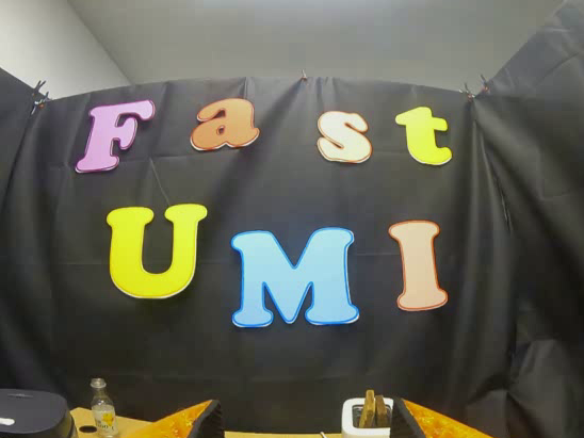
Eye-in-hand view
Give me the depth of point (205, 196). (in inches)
That's 41.5 in.
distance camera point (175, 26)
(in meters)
The depth is 2.314 m.
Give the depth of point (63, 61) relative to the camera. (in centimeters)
Close to 202.9 cm.
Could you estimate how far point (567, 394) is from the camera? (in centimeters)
Approximately 58.3 cm.
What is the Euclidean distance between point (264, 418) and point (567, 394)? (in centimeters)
They're about 90.3 cm apart.
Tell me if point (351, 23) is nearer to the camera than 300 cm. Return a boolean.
True
